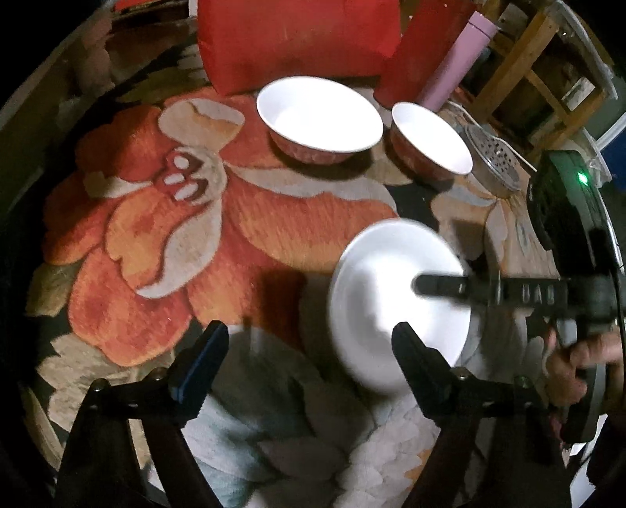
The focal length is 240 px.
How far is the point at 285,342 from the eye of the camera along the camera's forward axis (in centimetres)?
15.9

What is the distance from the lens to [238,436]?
12.8 centimetres

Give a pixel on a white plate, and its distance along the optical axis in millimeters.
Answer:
(375, 312), 164 millimeters

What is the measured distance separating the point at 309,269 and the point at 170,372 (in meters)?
0.127

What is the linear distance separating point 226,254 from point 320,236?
0.075 m

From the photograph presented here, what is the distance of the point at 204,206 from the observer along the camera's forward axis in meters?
0.178

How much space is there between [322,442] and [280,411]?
41mm

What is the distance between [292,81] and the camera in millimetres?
188

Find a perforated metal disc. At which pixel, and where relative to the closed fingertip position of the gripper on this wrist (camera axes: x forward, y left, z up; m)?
[497,152], offset (0.152, -0.310, 0.215)

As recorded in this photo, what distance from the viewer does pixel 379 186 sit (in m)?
0.227

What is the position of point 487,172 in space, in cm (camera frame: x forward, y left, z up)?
(26.5, -25.7, 12.8)

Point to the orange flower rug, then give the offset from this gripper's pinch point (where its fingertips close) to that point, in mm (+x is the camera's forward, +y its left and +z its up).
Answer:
(176, 234), offset (35, 105, 55)

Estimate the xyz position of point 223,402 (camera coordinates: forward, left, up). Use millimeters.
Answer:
(135, 60, -96)

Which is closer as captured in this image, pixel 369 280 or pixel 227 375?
pixel 227 375

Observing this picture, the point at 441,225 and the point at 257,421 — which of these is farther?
the point at 441,225

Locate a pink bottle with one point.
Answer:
(457,58)

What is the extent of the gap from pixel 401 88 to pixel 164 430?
39.3 centimetres

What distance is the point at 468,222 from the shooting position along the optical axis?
24.6 centimetres

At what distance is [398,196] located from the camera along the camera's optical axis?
22.9cm

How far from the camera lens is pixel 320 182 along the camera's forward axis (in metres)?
0.211
